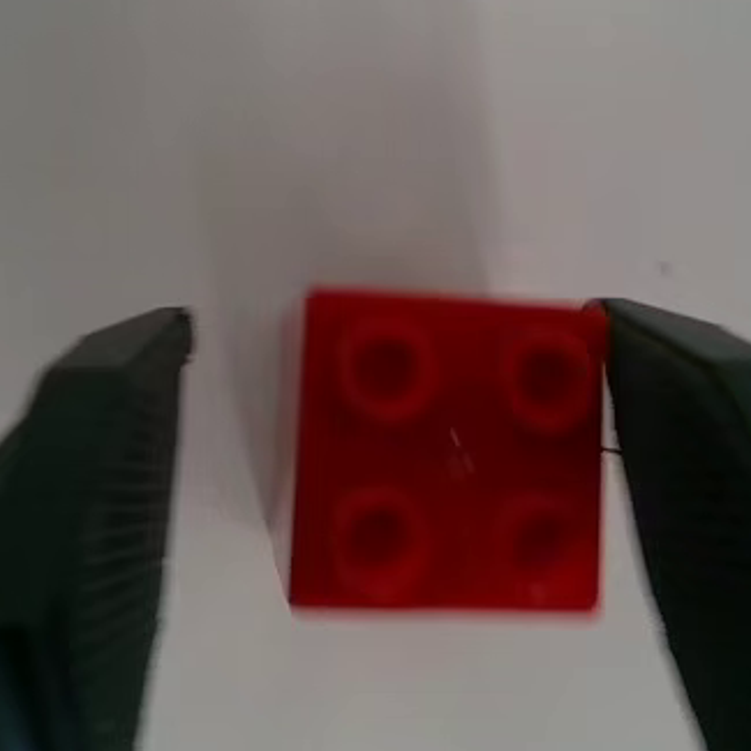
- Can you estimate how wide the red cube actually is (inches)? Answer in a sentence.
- My estimate is 1.2 inches.
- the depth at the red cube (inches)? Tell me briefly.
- 3.6 inches or so.
